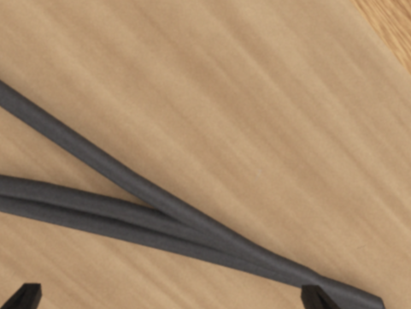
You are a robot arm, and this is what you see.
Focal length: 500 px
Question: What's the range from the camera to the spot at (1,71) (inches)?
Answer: 5.1

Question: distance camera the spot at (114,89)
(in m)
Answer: 0.133

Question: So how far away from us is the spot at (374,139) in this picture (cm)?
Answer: 13.9

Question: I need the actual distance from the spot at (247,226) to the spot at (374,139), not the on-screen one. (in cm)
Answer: 4.4

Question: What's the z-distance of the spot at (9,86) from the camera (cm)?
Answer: 13.0

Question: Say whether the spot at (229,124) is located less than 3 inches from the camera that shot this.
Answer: No.

